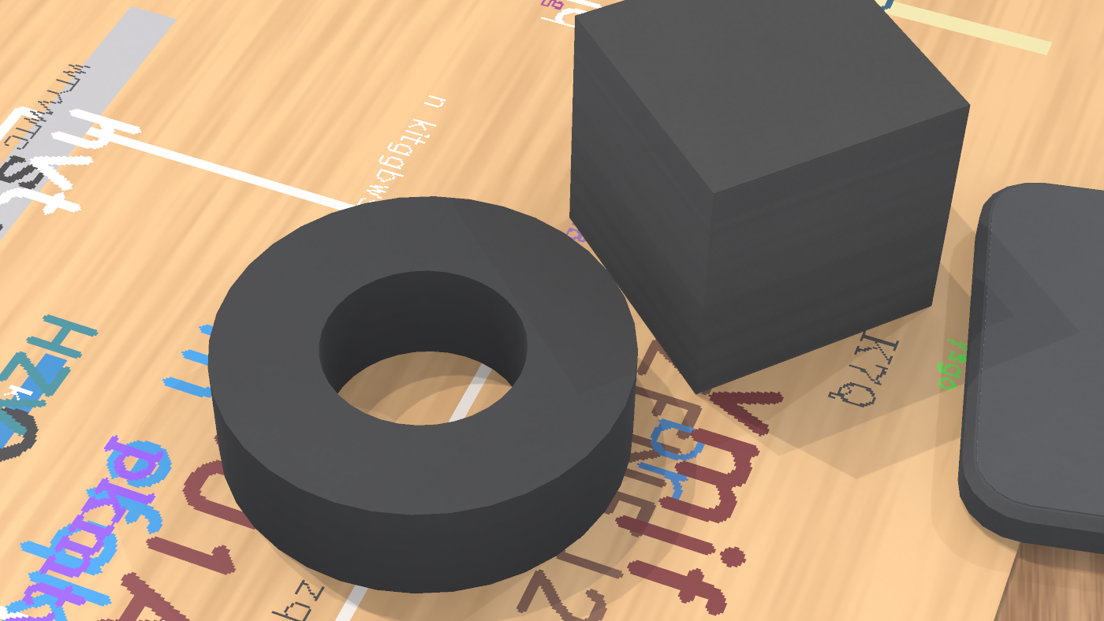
Input: Tell me how far it is between pixel <764, 314> and the cube @ <761, 172>.
Output: 3 centimetres.
Input: Tell me how far it is between pixel <377, 407> and pixel <603, 81>.
Output: 6 centimetres.
Input: Tell me how far it is between pixel <774, 58> and pixel <460, 461>.
Output: 8 centimetres.
Input: Tell me how far it is between pixel <374, 247> and pixel <256, 495>.
Output: 5 centimetres.
